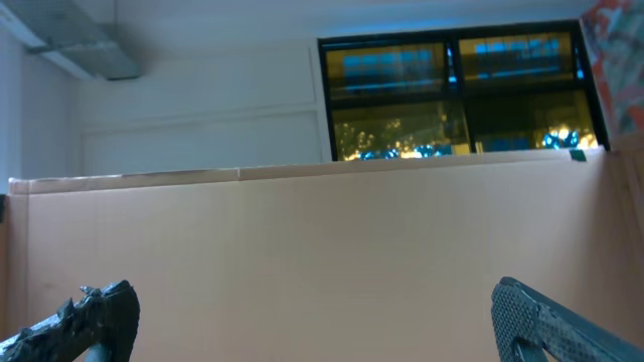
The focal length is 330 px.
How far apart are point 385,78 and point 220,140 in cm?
143.7

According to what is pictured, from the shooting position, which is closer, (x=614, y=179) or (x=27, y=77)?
(x=614, y=179)

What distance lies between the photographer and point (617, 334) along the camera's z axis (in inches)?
34.51

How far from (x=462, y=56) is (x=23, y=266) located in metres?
2.913

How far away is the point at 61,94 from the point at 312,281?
115.44 inches

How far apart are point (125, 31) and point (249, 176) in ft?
7.902

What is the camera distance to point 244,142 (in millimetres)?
2622

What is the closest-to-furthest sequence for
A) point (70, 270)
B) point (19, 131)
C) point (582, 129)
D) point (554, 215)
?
point (70, 270), point (554, 215), point (19, 131), point (582, 129)

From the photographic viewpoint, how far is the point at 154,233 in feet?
2.564

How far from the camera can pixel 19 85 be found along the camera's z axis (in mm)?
2310

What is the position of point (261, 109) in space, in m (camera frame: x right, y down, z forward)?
(-0.500, -0.592, 2.651)

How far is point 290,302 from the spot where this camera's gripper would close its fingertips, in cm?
74.8

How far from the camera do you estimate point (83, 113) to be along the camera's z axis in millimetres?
2642

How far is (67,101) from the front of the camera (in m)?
2.666

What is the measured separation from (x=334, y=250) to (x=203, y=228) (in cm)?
32.7

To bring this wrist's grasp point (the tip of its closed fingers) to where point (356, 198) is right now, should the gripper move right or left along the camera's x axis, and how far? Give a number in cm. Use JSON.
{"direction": "right", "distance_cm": 8.9}

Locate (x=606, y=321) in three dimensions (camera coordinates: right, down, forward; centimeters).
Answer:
(77.0, 37.9, 87.8)

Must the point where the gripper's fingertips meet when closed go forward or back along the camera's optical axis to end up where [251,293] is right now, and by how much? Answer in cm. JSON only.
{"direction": "forward", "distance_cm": 69.1}

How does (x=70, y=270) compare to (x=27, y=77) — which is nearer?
(x=70, y=270)

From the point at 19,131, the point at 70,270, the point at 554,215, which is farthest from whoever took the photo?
the point at 19,131

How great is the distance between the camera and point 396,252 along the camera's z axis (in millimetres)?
840

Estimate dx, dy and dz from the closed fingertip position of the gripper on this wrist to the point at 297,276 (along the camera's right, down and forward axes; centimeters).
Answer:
(-6.2, 19.8, 70.9)

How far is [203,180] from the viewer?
82.4 centimetres

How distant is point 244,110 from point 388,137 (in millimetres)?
1195

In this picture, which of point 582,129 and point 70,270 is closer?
point 70,270

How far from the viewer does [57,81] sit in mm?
2604

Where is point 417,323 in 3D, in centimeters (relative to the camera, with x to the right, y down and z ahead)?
(23.8, 35.7, 82.1)
